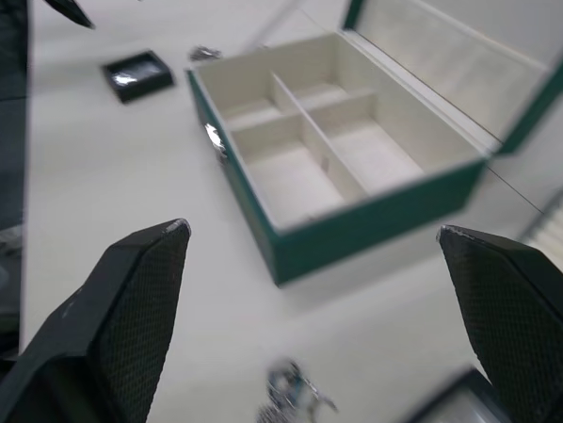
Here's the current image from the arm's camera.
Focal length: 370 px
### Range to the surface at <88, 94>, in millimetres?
Its depth is about 431 mm.

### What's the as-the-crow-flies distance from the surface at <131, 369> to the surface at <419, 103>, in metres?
About 0.293 m, straight-line.

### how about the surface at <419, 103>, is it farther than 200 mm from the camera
yes

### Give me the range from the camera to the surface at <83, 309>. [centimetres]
Roughly 6.1 cm from the viewpoint.

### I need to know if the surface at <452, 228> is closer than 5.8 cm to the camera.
no

